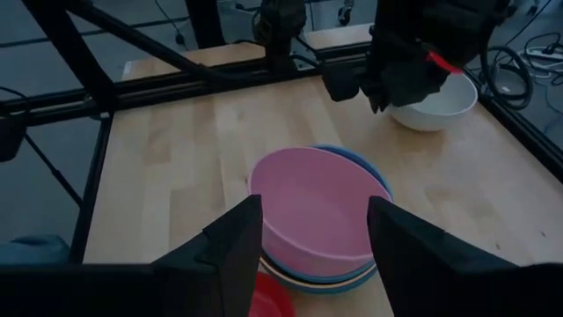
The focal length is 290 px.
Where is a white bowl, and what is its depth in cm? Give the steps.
Pixel: (435, 106)
Endpoints: (404, 125), (474, 85)
Size in pixels = sqrt((474 - 404)**2 + (125 - 85)**2) = 81 px
Physical size ~ 14.4 cm
Distance from the camera = focal length * physical size / size in pixels = 290 * 14.4 / 81 = 51.6 cm
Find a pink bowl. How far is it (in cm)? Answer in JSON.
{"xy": [317, 211], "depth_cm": 32.5}
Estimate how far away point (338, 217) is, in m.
0.320
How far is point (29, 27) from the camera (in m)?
2.571
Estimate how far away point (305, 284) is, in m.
0.280
